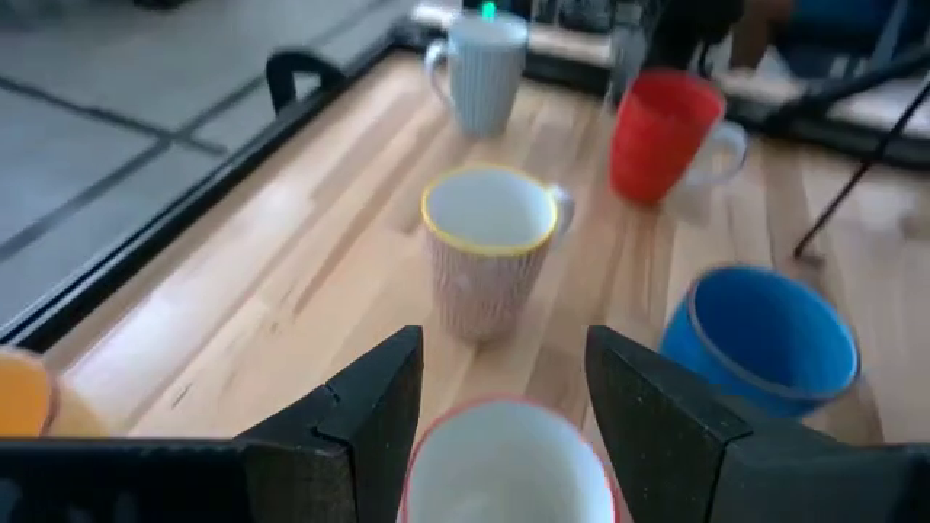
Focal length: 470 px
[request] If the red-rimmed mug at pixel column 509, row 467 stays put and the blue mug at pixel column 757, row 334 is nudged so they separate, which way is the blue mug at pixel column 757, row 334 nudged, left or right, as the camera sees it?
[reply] right
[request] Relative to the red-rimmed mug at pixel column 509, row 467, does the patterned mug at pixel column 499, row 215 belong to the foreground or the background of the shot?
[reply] the background
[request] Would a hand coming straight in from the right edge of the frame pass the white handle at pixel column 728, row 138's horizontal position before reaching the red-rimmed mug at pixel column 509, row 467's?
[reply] yes
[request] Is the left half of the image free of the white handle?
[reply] yes
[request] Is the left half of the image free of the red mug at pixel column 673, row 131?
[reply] yes
